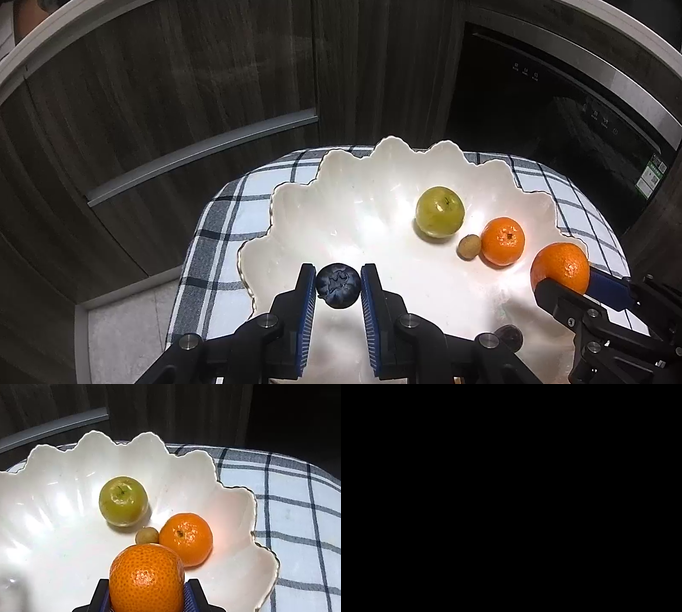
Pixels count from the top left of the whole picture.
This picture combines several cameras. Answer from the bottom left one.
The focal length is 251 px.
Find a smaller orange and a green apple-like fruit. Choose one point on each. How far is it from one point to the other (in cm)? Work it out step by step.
Smaller orange: at (186, 538), depth ≈ 20.0 cm
Green apple-like fruit: at (123, 501), depth ≈ 22.6 cm
Offset in the image plane ≈ 6.2 cm
Depth offset = 22.6 - 20.0 = 2.6 cm
Straight-line distance = √(offset in the image plane² + depth offset²) = √(6.2² + 2.6²) = 6.7 cm
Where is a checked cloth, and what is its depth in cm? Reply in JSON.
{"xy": [328, 564], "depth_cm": 20.9}
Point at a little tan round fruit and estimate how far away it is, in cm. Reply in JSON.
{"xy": [147, 536], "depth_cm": 22.3}
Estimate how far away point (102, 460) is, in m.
0.27
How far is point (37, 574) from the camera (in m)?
0.23
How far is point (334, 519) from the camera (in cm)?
23.9
